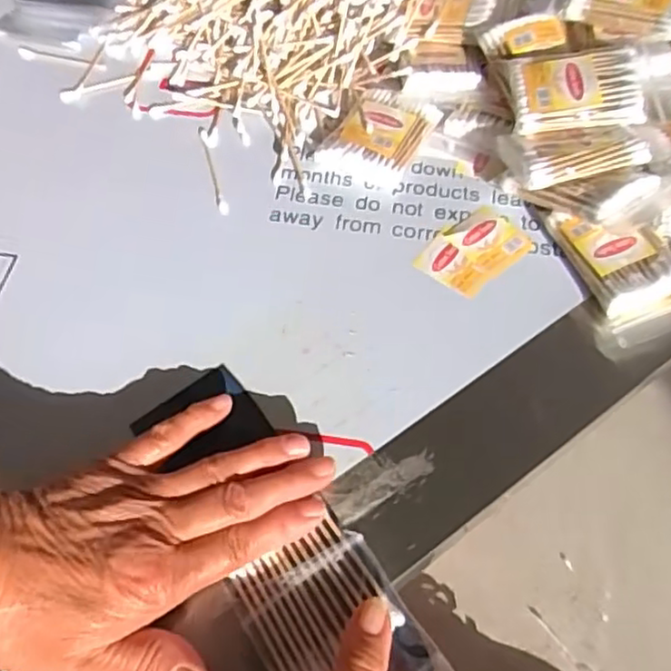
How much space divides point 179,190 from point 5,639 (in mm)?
321

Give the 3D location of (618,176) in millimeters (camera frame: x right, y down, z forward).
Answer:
(169, -95, 382)

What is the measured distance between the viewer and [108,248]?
1.669 feet

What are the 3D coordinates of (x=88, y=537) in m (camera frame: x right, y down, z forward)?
(-0.106, 0.087, 0.287)

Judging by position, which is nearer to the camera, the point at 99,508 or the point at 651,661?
the point at 99,508

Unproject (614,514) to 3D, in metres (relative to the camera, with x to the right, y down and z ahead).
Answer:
(0.328, 0.210, 0.767)

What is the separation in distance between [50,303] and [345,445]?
11.67 inches

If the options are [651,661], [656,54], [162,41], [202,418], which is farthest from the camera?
[651,661]

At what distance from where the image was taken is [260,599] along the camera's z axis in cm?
30.5

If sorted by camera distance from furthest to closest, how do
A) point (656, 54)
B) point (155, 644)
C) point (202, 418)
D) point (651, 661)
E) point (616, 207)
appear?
point (651, 661)
point (656, 54)
point (616, 207)
point (202, 418)
point (155, 644)

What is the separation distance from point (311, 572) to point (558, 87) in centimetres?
31.6

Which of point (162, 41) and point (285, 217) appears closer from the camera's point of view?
point (285, 217)

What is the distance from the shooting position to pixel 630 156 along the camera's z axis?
1.261 ft

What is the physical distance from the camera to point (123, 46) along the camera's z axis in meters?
0.499

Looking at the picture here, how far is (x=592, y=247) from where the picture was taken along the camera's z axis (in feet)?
1.265

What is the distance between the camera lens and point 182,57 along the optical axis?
48.4 centimetres

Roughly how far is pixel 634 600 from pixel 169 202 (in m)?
0.654

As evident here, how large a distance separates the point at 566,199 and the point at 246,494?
0.250 metres

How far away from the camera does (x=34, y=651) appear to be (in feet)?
0.885

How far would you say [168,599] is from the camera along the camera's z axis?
0.941 feet

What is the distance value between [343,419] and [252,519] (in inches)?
2.87

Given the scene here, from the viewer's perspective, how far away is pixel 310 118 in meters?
0.456
